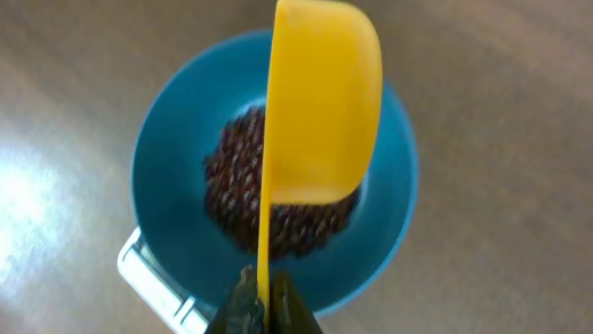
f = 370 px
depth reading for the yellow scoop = 10.2 cm
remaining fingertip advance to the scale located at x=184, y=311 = 14.3 cm
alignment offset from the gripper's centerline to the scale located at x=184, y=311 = left by 6.9 cm; down by 17.1 cm
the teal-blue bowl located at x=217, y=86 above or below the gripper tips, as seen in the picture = above
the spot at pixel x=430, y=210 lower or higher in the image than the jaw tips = higher
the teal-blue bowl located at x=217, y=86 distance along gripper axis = 18.7 cm
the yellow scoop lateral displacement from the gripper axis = right by 1.6 cm
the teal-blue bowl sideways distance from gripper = left by 3.8 cm
